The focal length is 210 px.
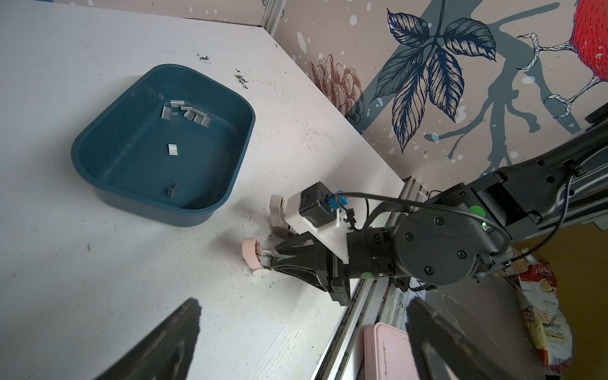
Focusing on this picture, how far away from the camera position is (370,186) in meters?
0.578

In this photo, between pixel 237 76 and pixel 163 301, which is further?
pixel 237 76

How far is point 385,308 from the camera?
38.9 cm

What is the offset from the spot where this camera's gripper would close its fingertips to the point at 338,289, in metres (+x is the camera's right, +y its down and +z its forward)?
(0.040, 0.056, 0.140)

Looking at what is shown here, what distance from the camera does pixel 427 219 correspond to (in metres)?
0.181

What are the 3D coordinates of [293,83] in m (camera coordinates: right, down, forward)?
(-0.028, -0.288, 0.652)

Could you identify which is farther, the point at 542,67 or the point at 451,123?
the point at 451,123

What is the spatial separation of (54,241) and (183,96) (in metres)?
0.266

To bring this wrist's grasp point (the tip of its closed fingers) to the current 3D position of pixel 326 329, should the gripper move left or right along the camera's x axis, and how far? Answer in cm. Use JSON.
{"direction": "right", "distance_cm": 3.7}

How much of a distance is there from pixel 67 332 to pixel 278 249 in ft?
0.707

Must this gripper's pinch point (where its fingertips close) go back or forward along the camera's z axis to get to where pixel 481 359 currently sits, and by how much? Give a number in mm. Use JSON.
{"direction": "back", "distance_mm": 32}

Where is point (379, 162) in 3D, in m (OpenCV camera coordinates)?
(0.240, -0.065, 0.668)

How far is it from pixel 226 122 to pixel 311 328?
36.5 centimetres

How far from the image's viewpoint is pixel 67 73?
12.65 inches

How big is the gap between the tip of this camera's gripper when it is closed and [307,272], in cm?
20.8

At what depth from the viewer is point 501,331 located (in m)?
0.520

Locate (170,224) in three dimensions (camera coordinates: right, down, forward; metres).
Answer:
(-0.172, 0.049, 0.280)

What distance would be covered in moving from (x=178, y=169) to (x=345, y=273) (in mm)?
278

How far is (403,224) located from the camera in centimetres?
18.6

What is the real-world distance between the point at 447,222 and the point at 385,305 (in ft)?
0.930

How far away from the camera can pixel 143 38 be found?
0.438m

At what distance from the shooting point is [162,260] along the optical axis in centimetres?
26.1

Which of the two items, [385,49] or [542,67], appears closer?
[542,67]

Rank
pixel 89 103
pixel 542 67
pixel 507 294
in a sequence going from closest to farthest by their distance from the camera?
1. pixel 89 103
2. pixel 542 67
3. pixel 507 294

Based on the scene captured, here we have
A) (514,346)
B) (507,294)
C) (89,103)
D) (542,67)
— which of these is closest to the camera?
(89,103)

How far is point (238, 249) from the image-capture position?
0.314m

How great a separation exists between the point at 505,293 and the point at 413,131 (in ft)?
1.708
